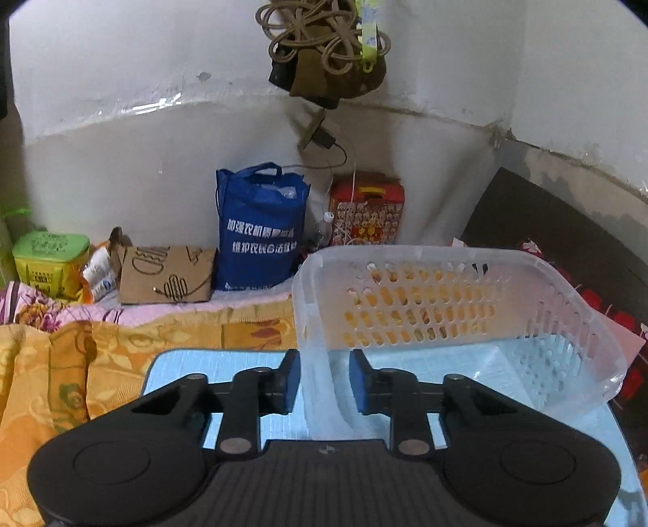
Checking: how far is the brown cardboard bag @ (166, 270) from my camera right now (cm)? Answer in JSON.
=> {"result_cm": 82.2}
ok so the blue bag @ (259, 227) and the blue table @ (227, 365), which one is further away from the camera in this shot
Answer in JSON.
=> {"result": "blue bag"}
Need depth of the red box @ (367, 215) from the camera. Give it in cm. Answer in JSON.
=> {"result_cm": 98.4}
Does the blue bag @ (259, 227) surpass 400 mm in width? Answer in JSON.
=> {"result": false}
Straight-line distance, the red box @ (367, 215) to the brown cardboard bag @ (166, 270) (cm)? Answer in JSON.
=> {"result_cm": 66.6}
